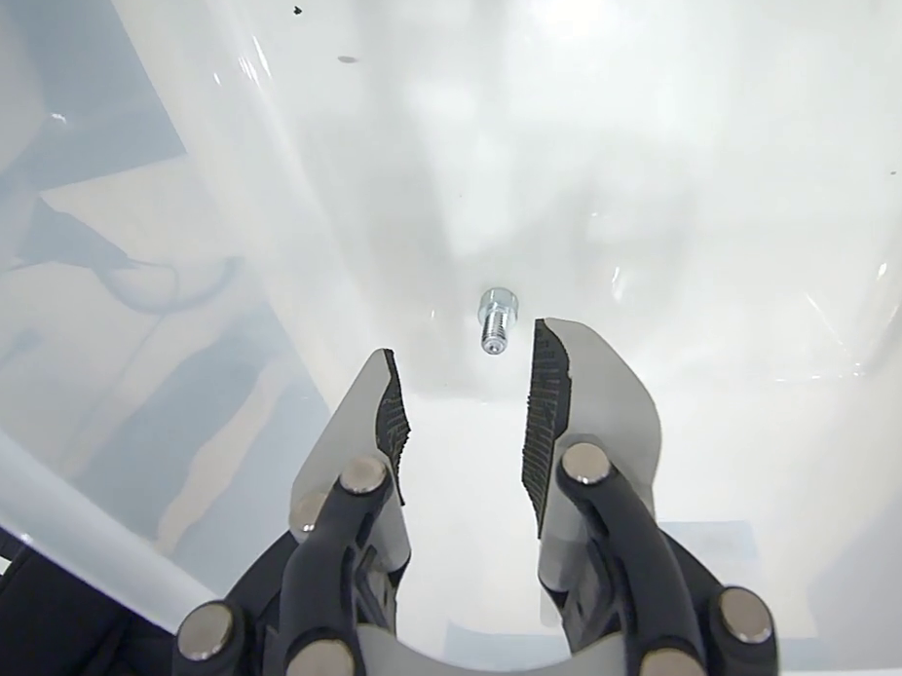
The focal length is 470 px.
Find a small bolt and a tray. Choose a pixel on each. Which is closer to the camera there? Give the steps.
Small bolt: at (497, 319), depth ~ 14.4 cm
Tray: at (731, 157), depth ~ 11.4 cm
Comparison: 11.4 < 14.4
Closer to the camera: tray
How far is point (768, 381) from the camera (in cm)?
16.6
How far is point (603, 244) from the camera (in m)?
0.135
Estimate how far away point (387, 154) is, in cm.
12.1
